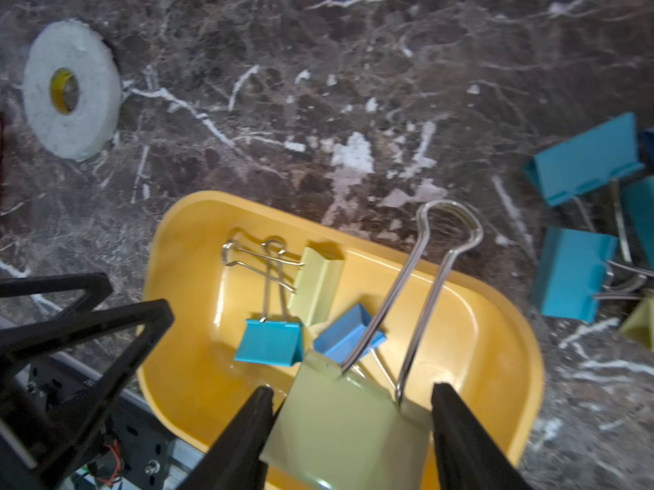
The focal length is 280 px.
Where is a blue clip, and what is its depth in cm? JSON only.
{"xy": [578, 165], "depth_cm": 16.0}
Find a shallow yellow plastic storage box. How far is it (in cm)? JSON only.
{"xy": [480, 353], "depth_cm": 19.4}
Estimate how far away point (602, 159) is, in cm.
15.7
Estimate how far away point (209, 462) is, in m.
0.063
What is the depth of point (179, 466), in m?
0.282
